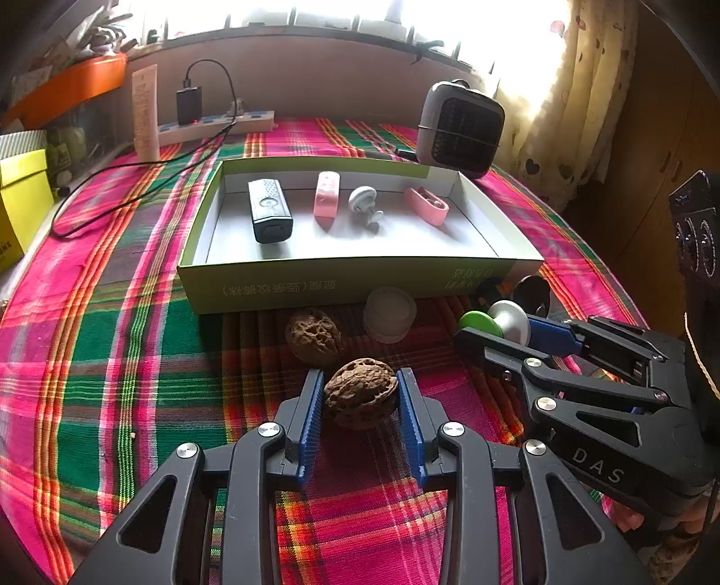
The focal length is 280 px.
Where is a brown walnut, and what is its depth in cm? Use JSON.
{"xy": [361, 394], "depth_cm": 10.2}
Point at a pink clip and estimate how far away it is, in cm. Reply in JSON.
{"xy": [428, 206], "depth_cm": 22.8}
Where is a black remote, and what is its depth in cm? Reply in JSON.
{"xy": [268, 206], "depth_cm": 17.4}
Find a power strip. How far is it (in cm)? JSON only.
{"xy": [171, 132], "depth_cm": 30.5}
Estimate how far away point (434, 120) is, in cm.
28.5
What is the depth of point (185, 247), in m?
0.119
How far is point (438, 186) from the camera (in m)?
0.269
